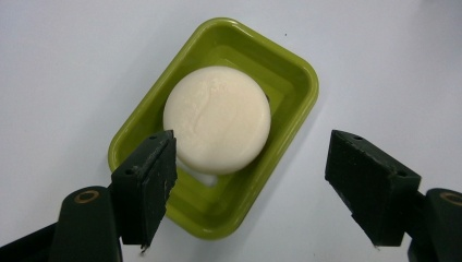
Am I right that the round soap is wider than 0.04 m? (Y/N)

Y.

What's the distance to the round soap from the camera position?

0.135 m.

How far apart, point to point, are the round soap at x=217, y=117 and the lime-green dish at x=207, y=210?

0.065 m.

